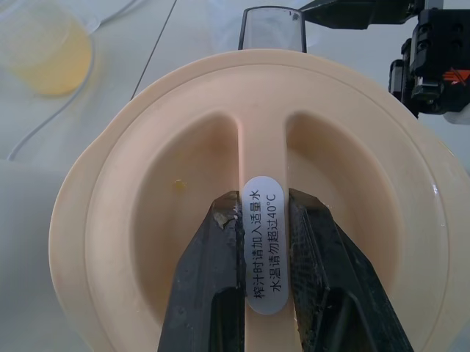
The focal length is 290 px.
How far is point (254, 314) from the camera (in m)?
0.084
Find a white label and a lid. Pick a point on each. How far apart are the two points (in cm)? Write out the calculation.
White label: pixel (263, 194), depth ≈ 9.0 cm
Lid: pixel (291, 117), depth ≈ 10.2 cm
Difference in the image plane ≈ 2.9 cm
Depth difference = 10.2 - 9.0 = 1.2 cm
Straight-line distance = sqrt(difference in the image plane^2 + depth difference^2) = sqrt(2.9^2 + 1.2^2) = 3.1 cm
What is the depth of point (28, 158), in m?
0.296
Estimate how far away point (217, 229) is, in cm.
7.4
